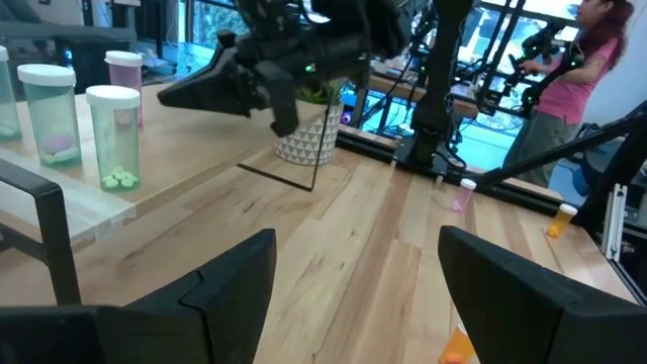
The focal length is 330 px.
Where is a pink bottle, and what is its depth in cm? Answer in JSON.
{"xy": [468, 185], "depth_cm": 60.9}
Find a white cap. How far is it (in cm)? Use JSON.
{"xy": [117, 97], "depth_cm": 18.5}
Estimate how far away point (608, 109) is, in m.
3.50
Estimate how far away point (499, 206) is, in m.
0.69
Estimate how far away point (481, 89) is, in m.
2.16
